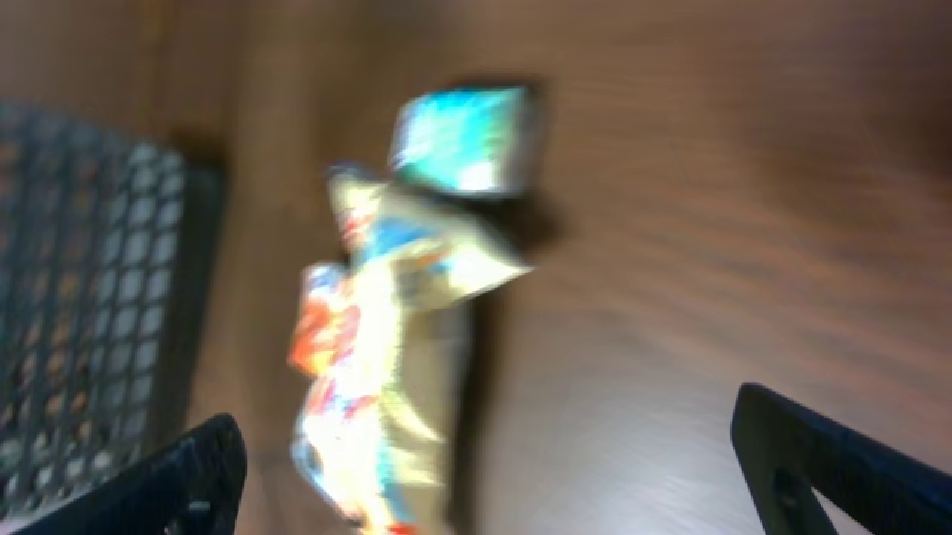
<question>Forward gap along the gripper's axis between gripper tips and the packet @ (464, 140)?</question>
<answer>6.9 inches</answer>
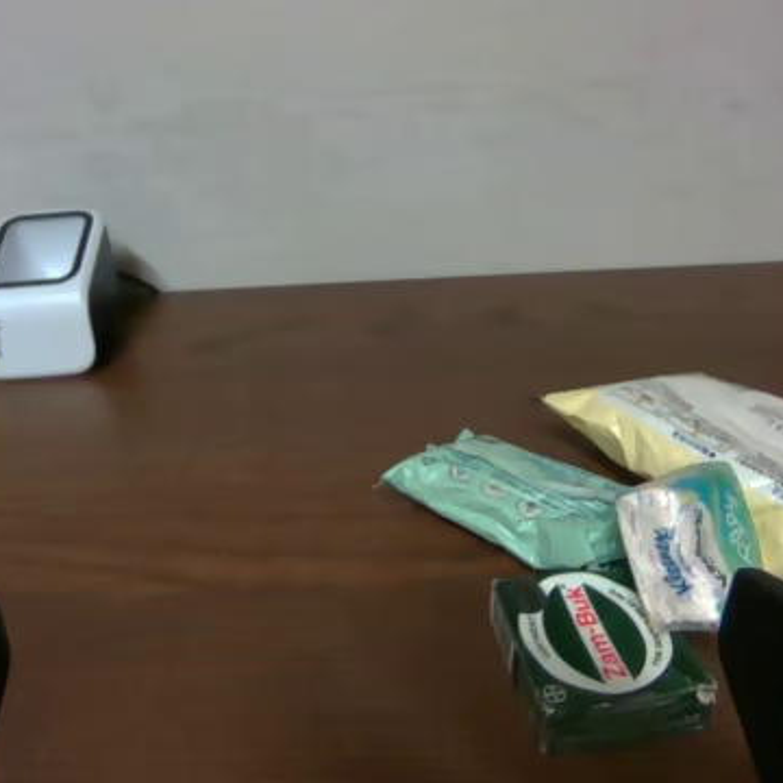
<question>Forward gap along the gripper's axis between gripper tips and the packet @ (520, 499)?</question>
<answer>7.8 inches</answer>
